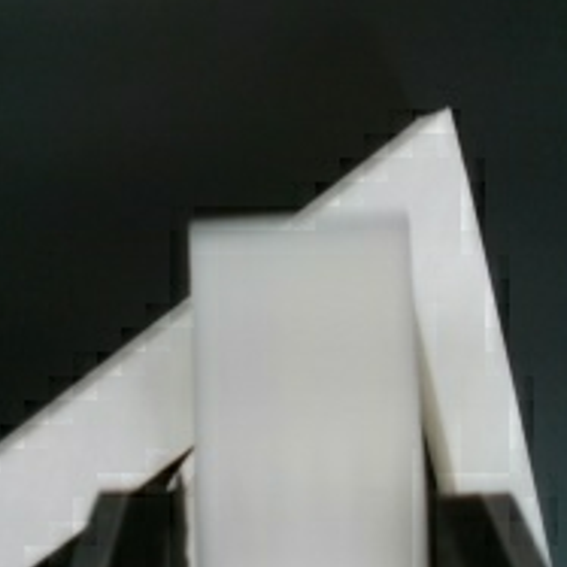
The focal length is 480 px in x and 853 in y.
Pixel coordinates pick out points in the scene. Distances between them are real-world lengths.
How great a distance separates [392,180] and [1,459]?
0.118 metres

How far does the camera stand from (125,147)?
0.157 metres

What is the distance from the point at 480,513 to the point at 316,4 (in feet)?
0.346

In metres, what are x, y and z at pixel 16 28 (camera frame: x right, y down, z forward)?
(-0.087, -0.047, 0.153)

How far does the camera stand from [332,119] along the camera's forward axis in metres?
0.157

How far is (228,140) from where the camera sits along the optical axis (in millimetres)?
157

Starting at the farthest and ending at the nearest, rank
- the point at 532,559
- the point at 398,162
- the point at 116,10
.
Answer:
the point at 116,10 → the point at 398,162 → the point at 532,559

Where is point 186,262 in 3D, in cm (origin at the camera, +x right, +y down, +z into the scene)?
(-3.3, -0.4, 16.0)

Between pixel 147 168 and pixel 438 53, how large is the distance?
98 mm

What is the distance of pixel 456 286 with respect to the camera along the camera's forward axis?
0.441ft

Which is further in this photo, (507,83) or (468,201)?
(507,83)

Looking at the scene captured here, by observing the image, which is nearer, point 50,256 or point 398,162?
point 398,162

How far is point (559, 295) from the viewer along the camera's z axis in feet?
0.534

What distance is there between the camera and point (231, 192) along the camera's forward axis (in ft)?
0.520

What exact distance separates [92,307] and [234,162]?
56mm

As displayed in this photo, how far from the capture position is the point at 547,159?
0.159 meters

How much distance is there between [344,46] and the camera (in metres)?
0.156

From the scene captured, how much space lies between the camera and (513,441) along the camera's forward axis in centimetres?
13.6

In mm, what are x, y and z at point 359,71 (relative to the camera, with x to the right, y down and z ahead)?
(25, -39, 156)

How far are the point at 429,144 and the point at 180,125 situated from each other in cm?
7.8

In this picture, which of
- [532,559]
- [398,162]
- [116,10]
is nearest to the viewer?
[532,559]

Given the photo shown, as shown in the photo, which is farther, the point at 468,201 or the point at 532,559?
the point at 468,201
